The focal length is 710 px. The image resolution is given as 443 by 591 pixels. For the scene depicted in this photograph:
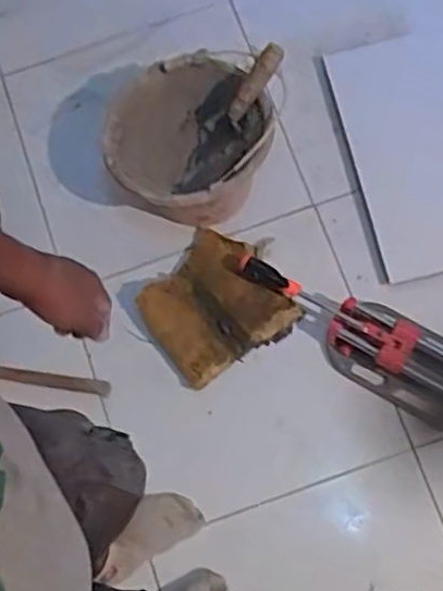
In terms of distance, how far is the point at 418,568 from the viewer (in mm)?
1178

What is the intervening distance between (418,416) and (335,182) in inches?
20.43

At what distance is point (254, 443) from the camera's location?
4.192 ft

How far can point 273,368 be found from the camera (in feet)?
4.343

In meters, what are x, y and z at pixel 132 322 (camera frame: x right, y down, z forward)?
(-0.167, 0.053, 1.349)

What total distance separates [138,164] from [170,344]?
40.0 centimetres

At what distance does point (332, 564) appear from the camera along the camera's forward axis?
3.937ft

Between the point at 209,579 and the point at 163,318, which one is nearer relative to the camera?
the point at 209,579

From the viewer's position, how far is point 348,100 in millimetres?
1913

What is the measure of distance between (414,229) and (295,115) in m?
0.620

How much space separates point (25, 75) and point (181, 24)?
0.358 metres

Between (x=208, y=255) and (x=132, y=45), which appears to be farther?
(x=132, y=45)

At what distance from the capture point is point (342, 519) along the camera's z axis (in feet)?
4.019

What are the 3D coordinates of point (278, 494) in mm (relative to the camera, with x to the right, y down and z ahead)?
(102, 361, 1248)

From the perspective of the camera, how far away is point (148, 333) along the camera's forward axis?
134.4 centimetres

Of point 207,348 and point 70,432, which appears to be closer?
point 70,432

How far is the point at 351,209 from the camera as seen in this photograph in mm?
1425

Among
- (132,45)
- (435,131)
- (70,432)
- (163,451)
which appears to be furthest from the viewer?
(435,131)

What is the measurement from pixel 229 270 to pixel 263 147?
0.789 ft

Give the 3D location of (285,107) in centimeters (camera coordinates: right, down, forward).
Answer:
(13.2, -37.8, 147.9)

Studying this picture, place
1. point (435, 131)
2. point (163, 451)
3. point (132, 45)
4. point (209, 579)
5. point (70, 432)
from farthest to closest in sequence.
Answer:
point (435, 131) → point (132, 45) → point (163, 451) → point (209, 579) → point (70, 432)

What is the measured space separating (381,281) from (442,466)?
374mm

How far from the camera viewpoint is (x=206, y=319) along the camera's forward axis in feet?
4.350
